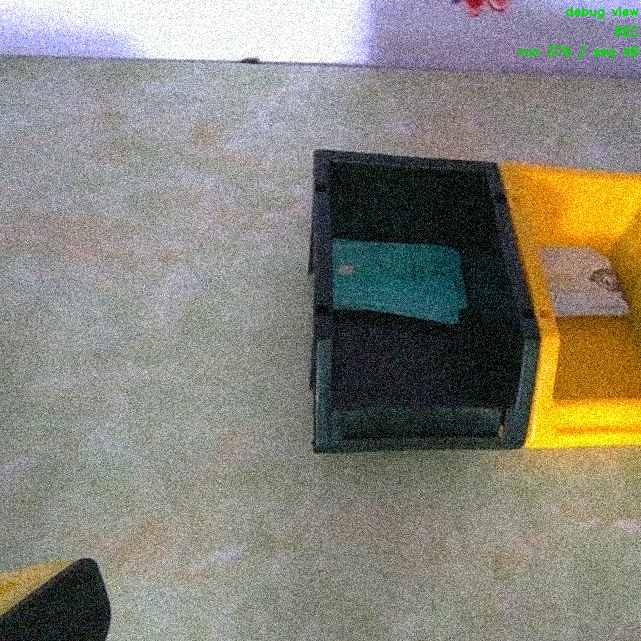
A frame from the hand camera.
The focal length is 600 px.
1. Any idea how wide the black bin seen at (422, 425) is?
118 mm.
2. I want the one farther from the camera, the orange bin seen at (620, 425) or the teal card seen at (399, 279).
The teal card.
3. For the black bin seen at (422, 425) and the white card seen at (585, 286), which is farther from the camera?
The white card.
